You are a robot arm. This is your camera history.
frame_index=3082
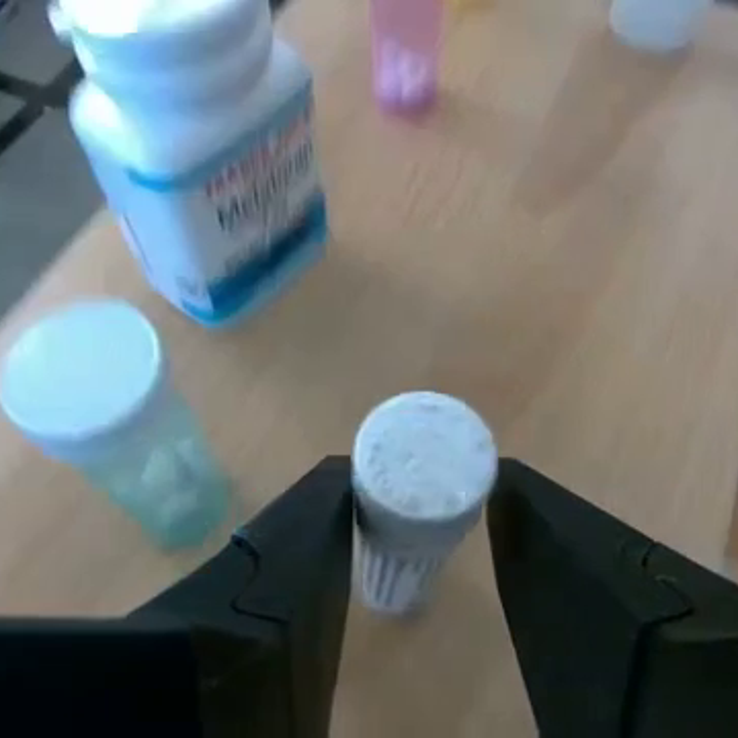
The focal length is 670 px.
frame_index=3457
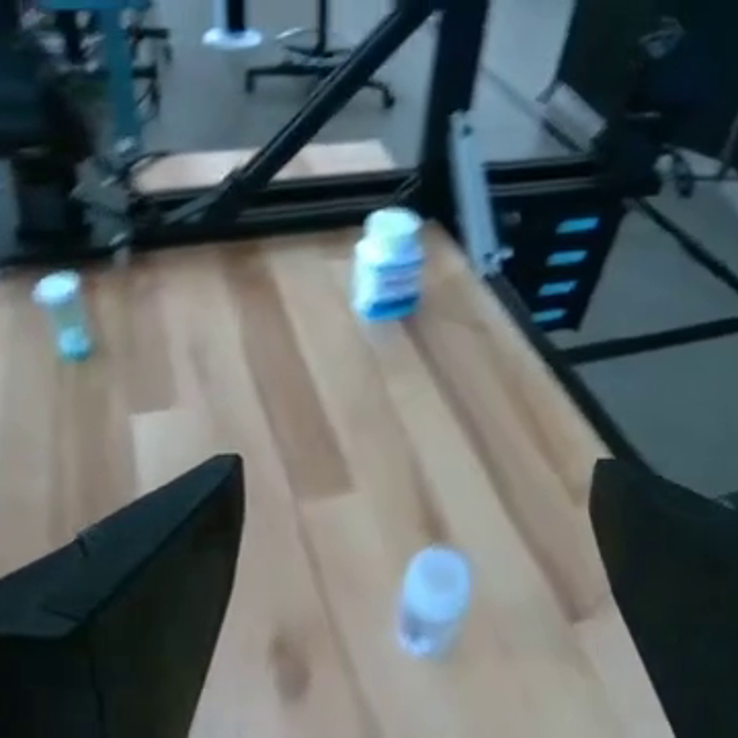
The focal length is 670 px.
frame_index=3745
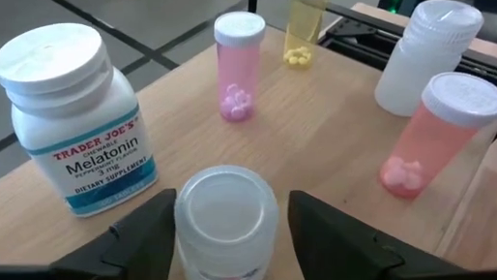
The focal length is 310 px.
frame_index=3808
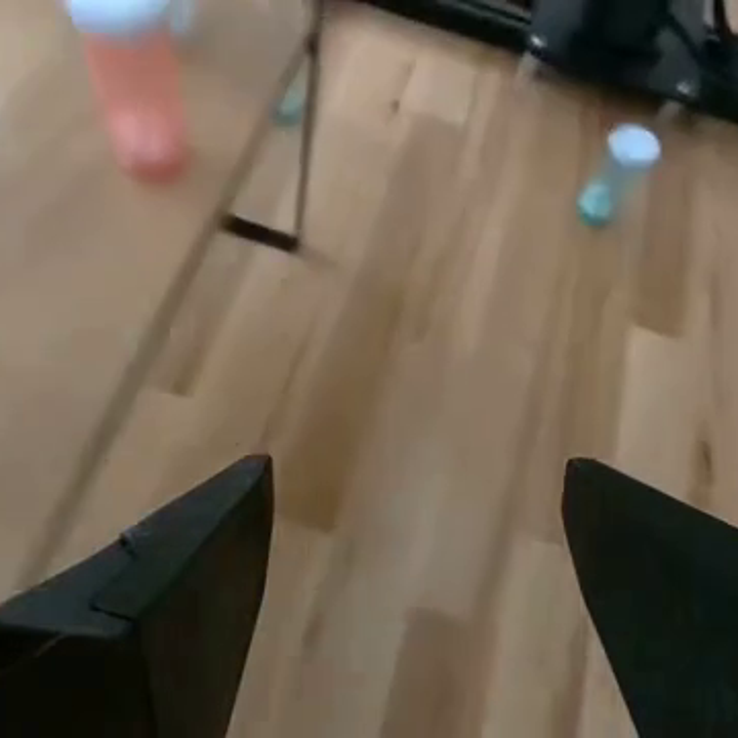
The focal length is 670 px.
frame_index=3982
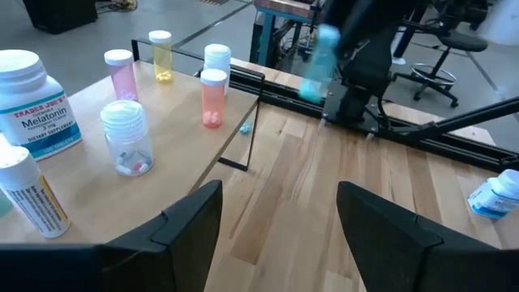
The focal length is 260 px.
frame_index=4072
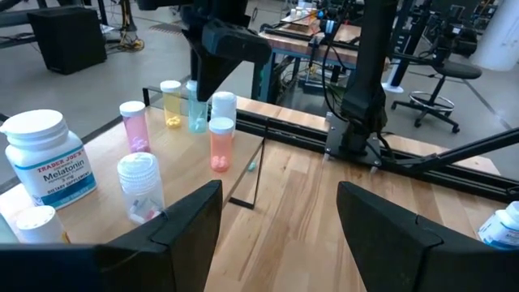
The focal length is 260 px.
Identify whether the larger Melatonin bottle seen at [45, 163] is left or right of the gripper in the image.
Left
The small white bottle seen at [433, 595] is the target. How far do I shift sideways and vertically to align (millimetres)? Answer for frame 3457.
19 mm to the right / 153 mm down
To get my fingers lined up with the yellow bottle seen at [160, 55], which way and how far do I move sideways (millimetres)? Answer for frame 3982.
142 mm to the left
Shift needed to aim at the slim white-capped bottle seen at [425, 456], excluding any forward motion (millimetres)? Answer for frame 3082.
3 mm to the left / 14 mm up
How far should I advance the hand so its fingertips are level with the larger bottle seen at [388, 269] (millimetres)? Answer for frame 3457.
Approximately 422 mm
